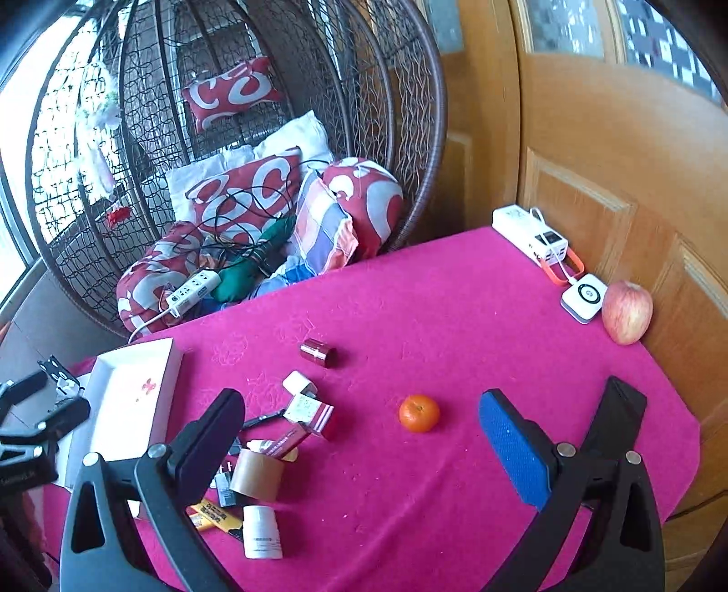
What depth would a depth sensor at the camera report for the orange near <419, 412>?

0.261 m

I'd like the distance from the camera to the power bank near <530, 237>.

0.400 m

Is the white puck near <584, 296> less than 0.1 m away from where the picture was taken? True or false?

false

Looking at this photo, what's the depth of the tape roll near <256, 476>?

0.221 m

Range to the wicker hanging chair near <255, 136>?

0.819 m

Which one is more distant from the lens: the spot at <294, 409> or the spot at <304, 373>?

the spot at <304, 373>

